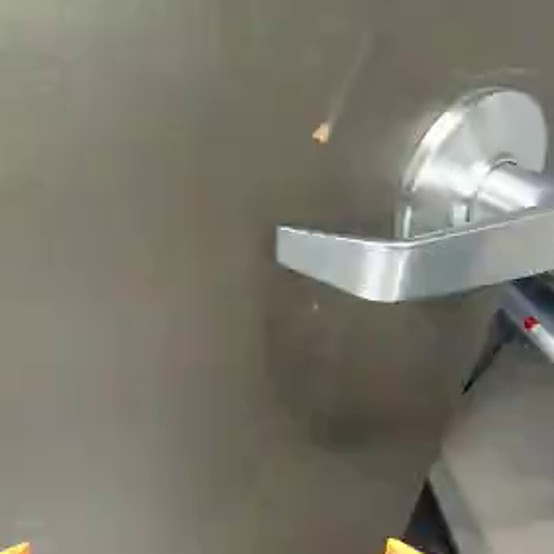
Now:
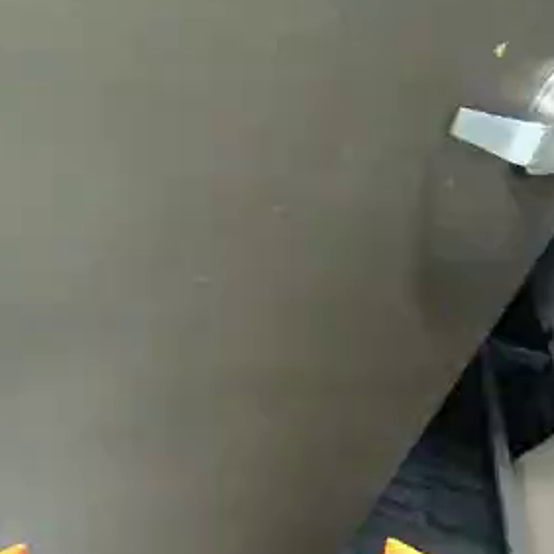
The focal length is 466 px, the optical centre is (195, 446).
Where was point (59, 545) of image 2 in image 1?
out of view
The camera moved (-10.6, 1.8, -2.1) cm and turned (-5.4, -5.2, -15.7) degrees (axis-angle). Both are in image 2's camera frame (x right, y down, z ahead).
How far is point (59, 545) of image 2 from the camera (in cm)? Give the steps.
Same point in image 1: out of view, so can't triangulate
Estimated depth ≈ 50.8 cm
